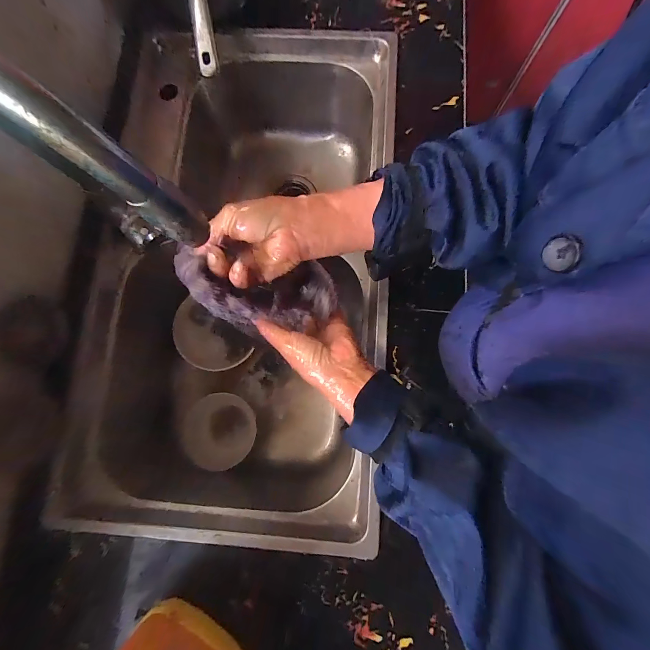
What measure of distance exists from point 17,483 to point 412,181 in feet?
2.00

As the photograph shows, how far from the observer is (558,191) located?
18.0 cm

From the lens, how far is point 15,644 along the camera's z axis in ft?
1.27

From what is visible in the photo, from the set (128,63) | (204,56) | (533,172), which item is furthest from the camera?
(128,63)

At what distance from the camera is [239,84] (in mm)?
588

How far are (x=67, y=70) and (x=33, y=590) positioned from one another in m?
0.73

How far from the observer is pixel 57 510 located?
0.39 metres

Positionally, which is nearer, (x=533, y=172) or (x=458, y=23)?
(x=533, y=172)

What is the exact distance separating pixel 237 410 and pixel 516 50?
1.46 metres

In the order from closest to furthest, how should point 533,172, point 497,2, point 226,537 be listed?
point 533,172
point 226,537
point 497,2

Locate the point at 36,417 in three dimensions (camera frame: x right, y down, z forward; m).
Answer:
(-0.407, 0.130, 0.433)

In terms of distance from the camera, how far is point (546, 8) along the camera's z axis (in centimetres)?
93.9

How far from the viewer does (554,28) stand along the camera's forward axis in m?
0.99

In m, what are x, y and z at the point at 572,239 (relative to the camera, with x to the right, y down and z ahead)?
(0.134, -0.046, 0.166)

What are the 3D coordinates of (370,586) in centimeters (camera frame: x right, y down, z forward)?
(5.5, 31.2, 36.7)

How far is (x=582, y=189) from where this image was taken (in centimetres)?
16.2

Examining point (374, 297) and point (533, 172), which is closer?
point (533, 172)

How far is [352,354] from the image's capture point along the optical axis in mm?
309

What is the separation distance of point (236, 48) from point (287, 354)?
1.871 ft

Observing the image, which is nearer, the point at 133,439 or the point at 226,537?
the point at 226,537

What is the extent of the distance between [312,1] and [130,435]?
824mm

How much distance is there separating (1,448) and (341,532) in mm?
456

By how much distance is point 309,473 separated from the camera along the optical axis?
0.51 metres
